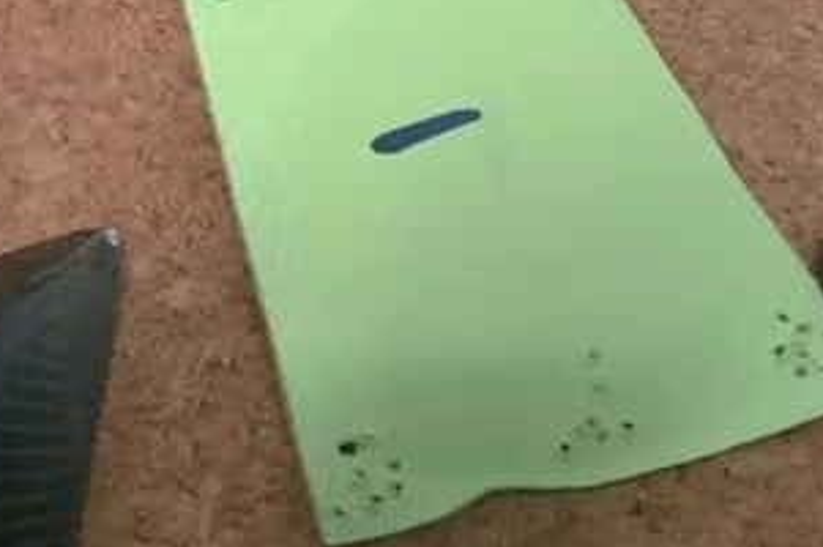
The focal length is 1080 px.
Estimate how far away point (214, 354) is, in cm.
10.1
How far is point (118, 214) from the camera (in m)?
0.11
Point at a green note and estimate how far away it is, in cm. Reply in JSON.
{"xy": [526, 285], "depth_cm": 10.4}
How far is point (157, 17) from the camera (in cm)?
13.0
